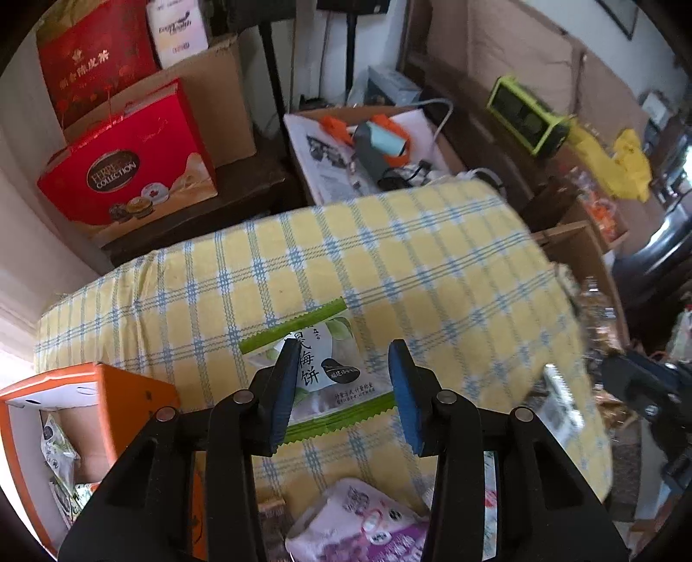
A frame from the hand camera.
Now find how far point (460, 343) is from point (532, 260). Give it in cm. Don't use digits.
twelve centimetres
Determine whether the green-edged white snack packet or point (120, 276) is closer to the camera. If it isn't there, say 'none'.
the green-edged white snack packet
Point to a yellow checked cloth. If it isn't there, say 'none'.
(389, 268)
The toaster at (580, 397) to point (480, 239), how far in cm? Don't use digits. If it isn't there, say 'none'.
none
